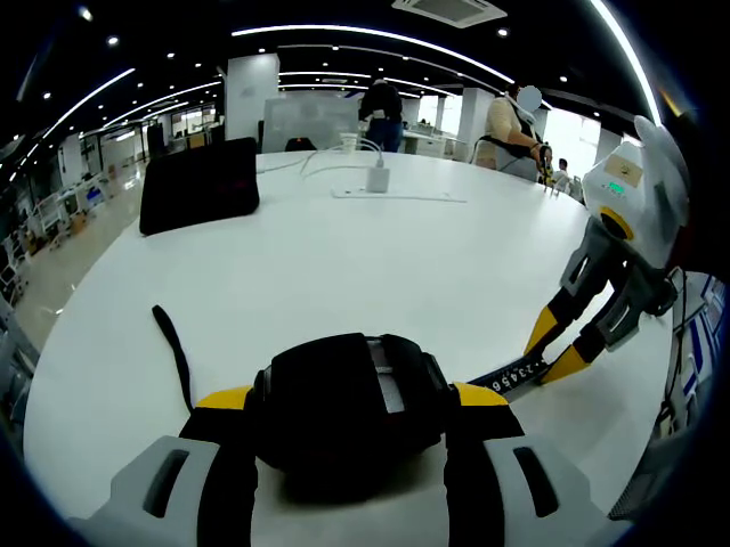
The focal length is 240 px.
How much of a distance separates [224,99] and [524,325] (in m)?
5.750

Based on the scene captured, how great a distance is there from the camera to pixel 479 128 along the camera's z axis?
445.3cm

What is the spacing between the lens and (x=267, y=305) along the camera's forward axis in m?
0.208

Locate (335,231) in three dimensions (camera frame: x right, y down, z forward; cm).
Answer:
(-3.2, -6.4, 32.8)

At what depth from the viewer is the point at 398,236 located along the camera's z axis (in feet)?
1.095

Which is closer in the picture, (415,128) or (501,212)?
(501,212)

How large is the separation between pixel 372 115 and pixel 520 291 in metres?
2.811

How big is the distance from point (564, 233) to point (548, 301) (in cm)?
41.2

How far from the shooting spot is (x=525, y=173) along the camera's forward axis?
1199 millimetres

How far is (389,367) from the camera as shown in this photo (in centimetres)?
7.9

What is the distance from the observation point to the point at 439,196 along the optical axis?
19.95 inches

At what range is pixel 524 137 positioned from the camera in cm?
100.4

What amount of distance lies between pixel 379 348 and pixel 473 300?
193mm

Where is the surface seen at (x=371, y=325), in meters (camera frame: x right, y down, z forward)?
(0.010, 0.040, 0.203)

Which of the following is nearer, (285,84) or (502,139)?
(502,139)

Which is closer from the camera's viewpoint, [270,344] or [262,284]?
[270,344]

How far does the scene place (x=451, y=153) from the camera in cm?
484.0

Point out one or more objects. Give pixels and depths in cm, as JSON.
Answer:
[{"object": "black tape measure case", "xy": [348, 399], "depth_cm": 7.0}]
